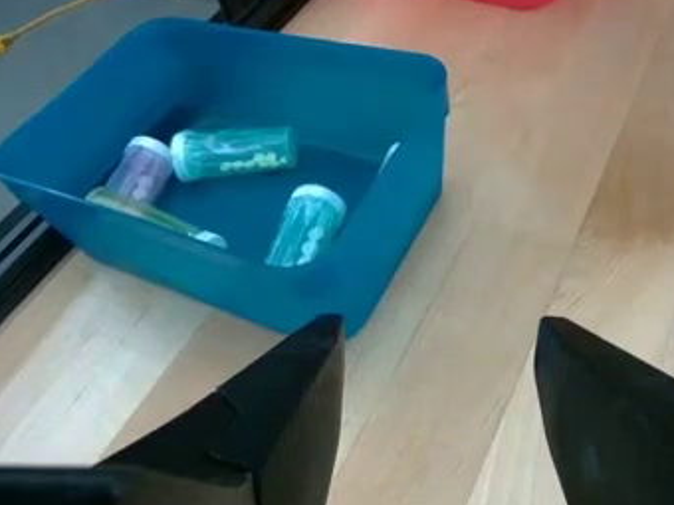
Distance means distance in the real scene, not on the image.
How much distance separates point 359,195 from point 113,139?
138 mm

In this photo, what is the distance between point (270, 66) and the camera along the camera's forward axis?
335 mm

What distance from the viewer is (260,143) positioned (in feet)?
1.116

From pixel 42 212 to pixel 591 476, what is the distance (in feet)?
0.946

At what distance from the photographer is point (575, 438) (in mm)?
86

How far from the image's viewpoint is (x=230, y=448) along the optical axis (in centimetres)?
6.5

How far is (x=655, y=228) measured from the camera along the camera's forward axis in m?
0.278

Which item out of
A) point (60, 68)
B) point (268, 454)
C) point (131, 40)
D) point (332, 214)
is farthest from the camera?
point (60, 68)

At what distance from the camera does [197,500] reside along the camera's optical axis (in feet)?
0.159

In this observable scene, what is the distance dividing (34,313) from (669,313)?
296 millimetres

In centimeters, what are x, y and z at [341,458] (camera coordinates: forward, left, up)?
(24.6, -0.2, -7.8)

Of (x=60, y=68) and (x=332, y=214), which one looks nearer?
(x=332, y=214)

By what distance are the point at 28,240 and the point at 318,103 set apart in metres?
0.166

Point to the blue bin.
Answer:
(339,193)

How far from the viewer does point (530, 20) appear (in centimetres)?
39.9

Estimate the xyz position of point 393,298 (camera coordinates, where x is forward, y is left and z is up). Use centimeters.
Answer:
(28.8, -2.6, -2.0)

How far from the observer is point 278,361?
0.087 metres

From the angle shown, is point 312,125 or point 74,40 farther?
point 74,40
